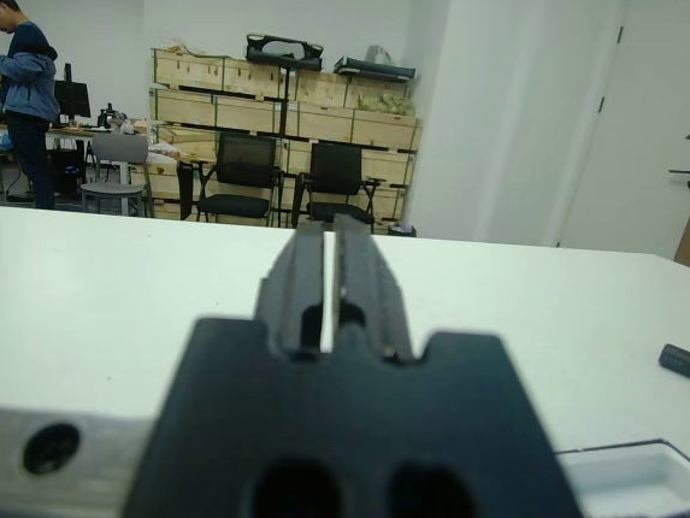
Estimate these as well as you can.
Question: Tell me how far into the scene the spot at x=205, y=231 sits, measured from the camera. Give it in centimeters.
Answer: 57.0 centimeters

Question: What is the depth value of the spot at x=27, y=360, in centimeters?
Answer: 24.8 centimeters

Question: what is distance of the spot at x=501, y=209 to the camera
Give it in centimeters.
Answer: 266.1 centimeters

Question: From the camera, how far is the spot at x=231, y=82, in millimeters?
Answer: 2557 millimeters

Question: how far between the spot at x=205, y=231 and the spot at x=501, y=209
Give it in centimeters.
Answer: 252.2 centimeters

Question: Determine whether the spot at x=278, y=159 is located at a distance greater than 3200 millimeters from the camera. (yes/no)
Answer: No

